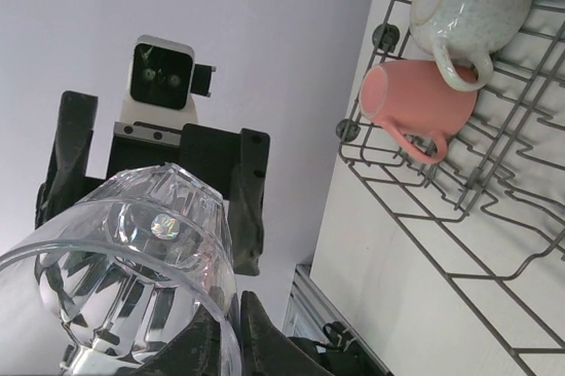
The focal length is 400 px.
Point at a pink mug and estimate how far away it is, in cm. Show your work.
Pixel: (411, 98)
Edges: (370, 71), (455, 133)
Apparent size = sqrt((455 - 370)^2 + (133 - 71)^2) = 105 px
Real size: about 12.1 cm
Distance from the camera = focal length * real size / apparent size = 400 * 12.1 / 105 = 46.1 cm
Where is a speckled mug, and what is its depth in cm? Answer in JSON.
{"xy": [468, 27], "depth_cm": 37.1}
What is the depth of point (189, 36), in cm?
68.4
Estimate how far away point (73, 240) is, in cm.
11.1
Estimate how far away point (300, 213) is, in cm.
85.8
